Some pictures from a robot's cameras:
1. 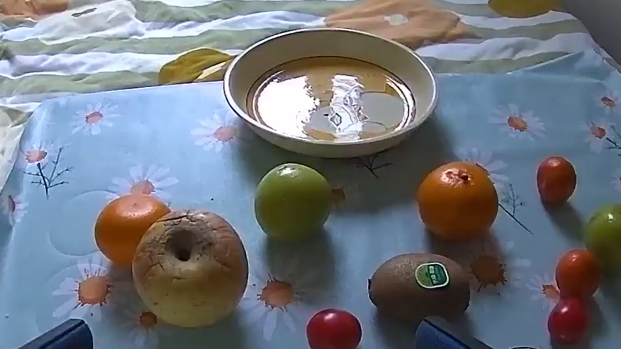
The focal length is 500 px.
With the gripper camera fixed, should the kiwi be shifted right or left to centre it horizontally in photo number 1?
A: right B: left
B

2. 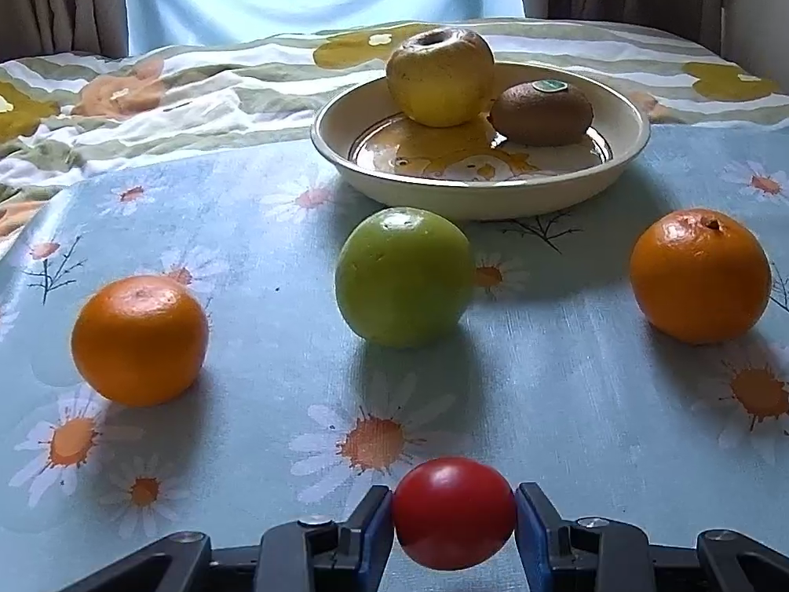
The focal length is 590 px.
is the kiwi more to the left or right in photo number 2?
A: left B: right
B

